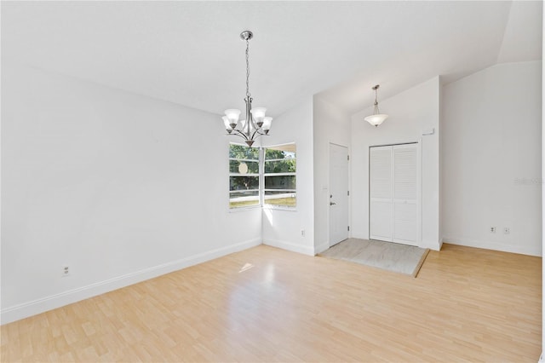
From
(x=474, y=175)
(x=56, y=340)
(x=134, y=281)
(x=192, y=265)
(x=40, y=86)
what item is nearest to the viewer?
(x=56, y=340)

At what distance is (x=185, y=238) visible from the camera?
3988mm

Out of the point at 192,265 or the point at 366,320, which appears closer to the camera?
the point at 366,320

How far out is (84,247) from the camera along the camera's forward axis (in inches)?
117

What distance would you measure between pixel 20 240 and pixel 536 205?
7547mm

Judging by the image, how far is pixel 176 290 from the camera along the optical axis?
10.4 ft

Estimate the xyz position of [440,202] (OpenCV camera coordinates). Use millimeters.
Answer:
(3317, 412, 4879)

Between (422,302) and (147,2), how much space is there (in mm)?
4067

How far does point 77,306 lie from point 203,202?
6.76ft

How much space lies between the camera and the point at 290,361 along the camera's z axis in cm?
193

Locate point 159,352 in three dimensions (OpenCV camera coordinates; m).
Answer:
(-0.93, 1.41, 2.04)

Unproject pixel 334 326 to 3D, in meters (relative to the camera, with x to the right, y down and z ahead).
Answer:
(0.59, 1.39, 2.37)

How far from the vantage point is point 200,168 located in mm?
4195

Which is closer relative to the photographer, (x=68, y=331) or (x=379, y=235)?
(x=68, y=331)

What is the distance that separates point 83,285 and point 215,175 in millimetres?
2361

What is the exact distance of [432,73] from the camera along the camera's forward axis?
445cm

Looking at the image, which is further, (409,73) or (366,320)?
(409,73)

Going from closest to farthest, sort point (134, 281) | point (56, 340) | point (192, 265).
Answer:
point (56, 340) < point (134, 281) < point (192, 265)

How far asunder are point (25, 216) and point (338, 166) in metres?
4.86

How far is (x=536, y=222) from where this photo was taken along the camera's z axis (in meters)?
4.41

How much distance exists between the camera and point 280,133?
497 cm

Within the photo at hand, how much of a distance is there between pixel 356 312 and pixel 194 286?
80.0 inches

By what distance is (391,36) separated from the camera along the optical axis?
3.07 metres
